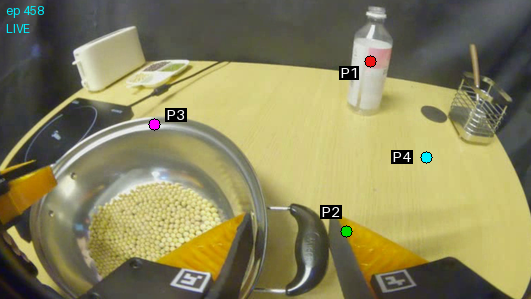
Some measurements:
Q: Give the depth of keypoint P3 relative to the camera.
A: 24.4cm
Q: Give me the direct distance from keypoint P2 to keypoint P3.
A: 23.6cm
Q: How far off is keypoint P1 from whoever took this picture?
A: 28.4cm
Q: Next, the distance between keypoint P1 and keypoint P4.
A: 18.5cm
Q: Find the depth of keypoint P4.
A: 26.5cm
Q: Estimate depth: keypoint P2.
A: 12.2cm
